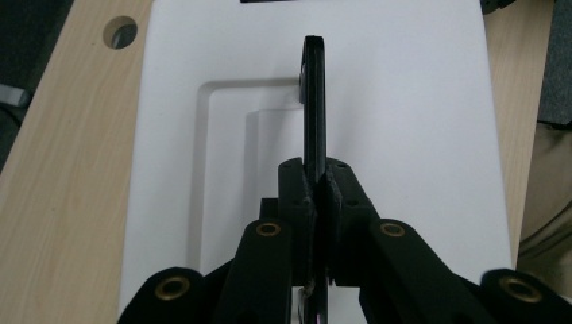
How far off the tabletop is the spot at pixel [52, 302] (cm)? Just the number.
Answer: 0.0
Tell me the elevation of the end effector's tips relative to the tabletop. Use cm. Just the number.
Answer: 21.5
